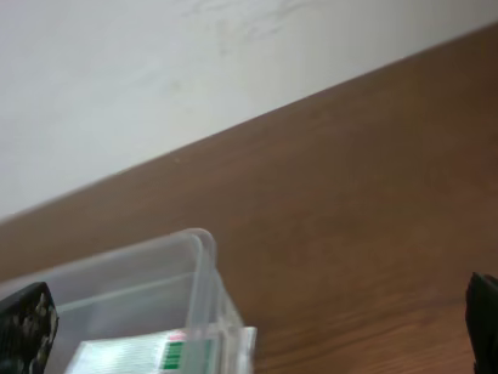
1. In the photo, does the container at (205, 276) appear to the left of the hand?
yes
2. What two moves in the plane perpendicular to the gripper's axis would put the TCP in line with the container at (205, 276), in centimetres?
2.2 to the left; 7.9 down
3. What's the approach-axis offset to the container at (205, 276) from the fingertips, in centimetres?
10.0
